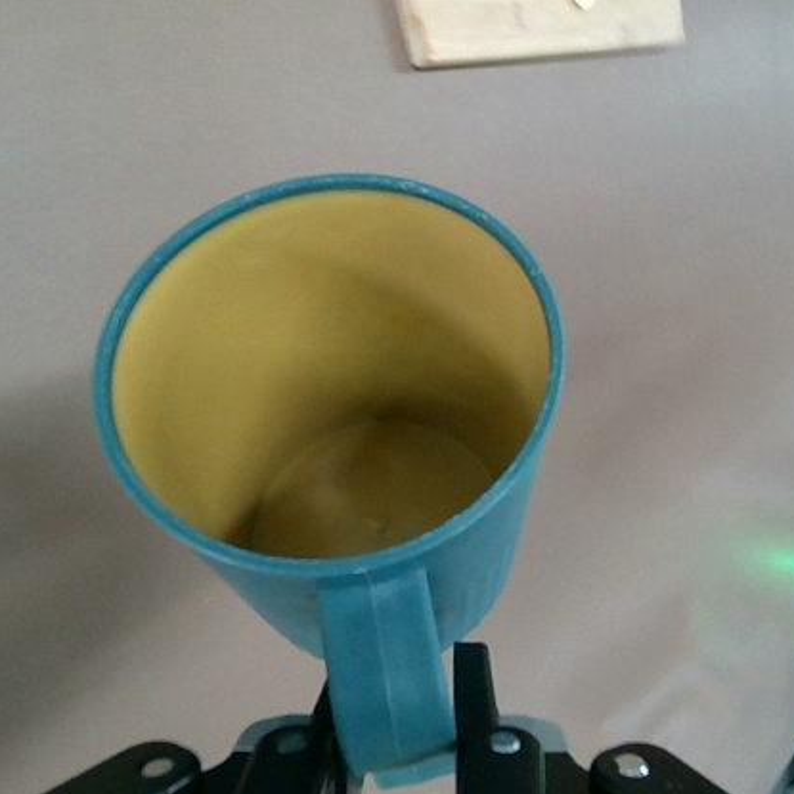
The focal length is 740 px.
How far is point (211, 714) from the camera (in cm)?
40.1
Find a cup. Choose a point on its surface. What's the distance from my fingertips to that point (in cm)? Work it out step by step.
Where the fingertips would meet: at (412, 684), depth ≈ 16.4 cm
Cup: at (331, 362), depth ≈ 18.7 cm
Forward = object depth - fingertip depth = 18.7 - 16.4 = 2.3 cm
Right of the fingertips ≈ -2.2 cm
Down from the fingertips ≈ -7.3 cm
Total distance = sqrt(forward^2 + right^2 + down^2) = sqrt(2.3^2 + (-2.2)^2 + (-7.3)^2) = 8.0 cm
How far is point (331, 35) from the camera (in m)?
0.431
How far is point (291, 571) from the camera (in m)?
0.112
